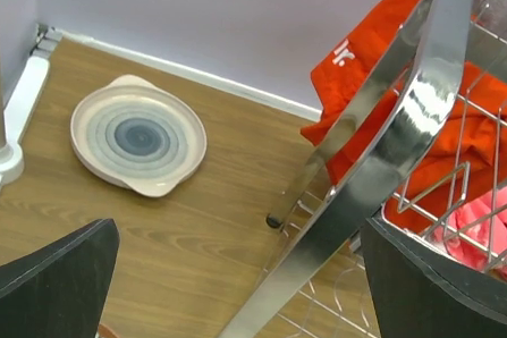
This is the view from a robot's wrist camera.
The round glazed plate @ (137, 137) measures 18 cm across.
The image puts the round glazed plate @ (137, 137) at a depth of 63 cm.
